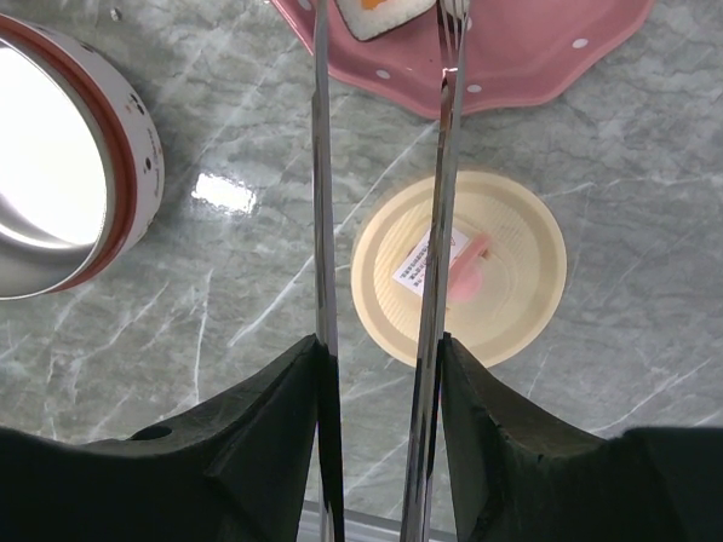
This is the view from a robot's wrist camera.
lateral offset of the round metal container seen at (81, 163) from the gripper fingers? (Unit: inches) Roughly 6 in to the left.
Does reaching the pink plate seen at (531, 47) mean moving the hand left or right? Should be right.
What is the forward (approach-axis) distance from the jaw tips to the pink plate? (Unit: inches) I'd say 6 in.
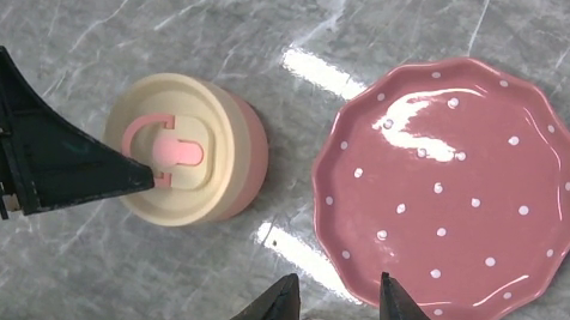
lateral offset of the pink white-dotted plate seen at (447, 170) from the gripper fingers? (Unit: inches) Roughly 3 in to the right.
What is the forward (approach-axis) distance from the jaw tips to the pink white-dotted plate? (Unit: inches) I'd say 7 in.
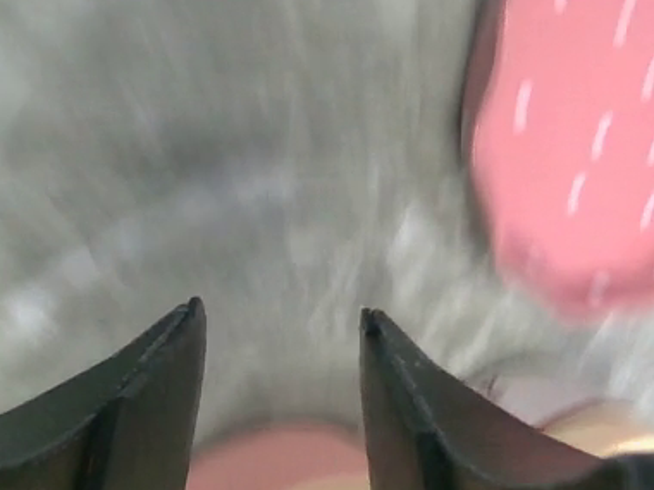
lateral offset of the pink white-dotted plate seen at (644, 102) from the gripper fingers? (Unit: inches) Roughly 6 in to the right.
What is the forward (approach-axis) distance from the jaw tips to the pink white-dotted plate seen at (644, 102)? (Unit: inches) I'd say 5 in.
